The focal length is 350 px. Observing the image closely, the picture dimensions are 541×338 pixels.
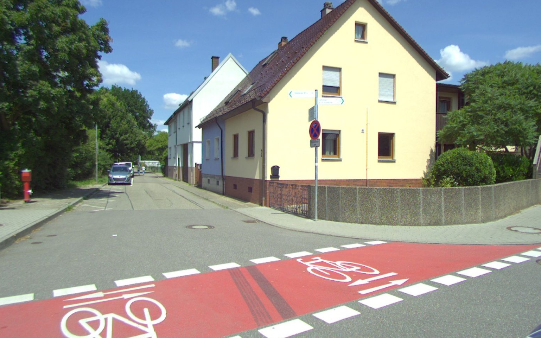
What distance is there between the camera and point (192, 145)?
28572mm

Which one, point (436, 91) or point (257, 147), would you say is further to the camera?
point (436, 91)

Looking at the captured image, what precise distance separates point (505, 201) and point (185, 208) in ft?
33.7

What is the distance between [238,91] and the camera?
2097 centimetres

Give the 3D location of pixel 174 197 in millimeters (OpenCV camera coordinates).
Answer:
(-4969, 1445, 17949)

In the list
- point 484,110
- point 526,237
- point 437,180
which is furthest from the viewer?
point 484,110

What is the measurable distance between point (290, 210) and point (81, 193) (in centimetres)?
1173

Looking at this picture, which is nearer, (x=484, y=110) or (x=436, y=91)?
(x=484, y=110)

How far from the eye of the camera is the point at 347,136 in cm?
1575

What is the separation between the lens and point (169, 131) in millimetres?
43672

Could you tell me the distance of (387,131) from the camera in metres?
16.7

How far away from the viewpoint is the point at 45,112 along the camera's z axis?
45.7 ft

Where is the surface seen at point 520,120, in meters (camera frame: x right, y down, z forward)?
(8.91, -1.68, 12.80)

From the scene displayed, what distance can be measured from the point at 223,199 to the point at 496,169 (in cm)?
1157

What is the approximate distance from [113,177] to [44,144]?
379 inches

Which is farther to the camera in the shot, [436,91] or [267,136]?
[436,91]

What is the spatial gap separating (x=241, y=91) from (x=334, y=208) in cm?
1191

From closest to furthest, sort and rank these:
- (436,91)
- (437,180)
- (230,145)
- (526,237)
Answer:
1. (526,237)
2. (437,180)
3. (230,145)
4. (436,91)

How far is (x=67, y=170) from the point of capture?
2099cm

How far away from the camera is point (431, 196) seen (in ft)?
30.9

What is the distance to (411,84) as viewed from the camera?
56.5 ft

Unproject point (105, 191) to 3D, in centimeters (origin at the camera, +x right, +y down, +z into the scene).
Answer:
(-963, 129, 2004)

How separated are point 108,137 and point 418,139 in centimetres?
4268
